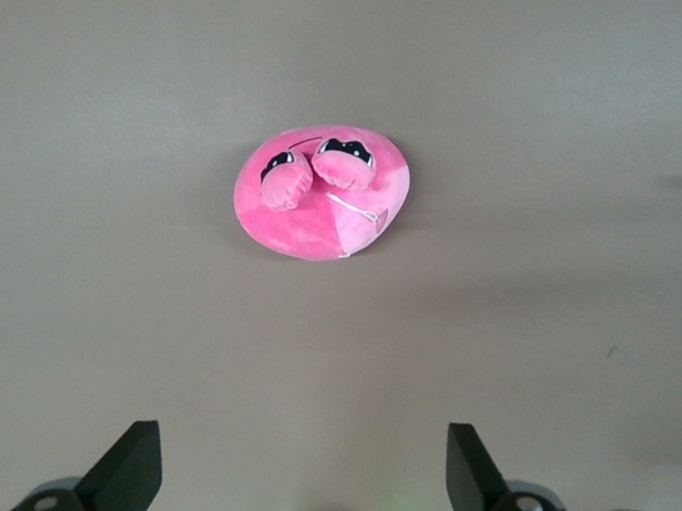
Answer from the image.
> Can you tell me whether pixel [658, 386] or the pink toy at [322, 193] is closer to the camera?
the pink toy at [322, 193]
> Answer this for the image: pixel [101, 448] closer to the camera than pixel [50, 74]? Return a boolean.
false
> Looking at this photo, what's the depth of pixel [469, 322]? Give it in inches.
approximately 25.2 inches
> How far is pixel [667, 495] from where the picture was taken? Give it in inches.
approximately 26.9 inches
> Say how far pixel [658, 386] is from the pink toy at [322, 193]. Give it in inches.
approximately 21.1 inches
